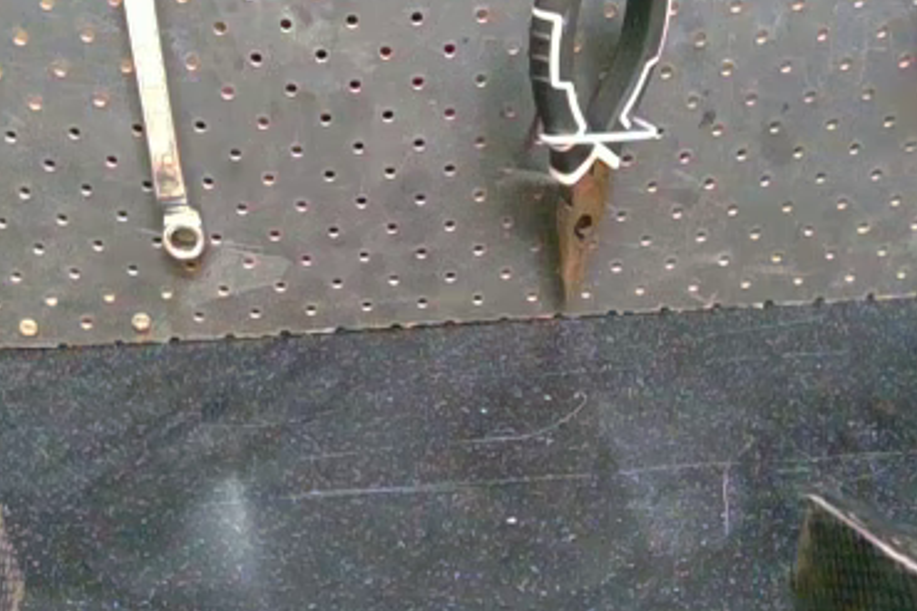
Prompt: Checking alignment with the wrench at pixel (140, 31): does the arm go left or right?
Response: left

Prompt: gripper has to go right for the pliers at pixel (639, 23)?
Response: yes

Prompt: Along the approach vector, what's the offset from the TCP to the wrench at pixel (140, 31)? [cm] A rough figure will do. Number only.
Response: 24

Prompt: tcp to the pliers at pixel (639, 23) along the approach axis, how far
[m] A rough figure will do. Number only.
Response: 0.24

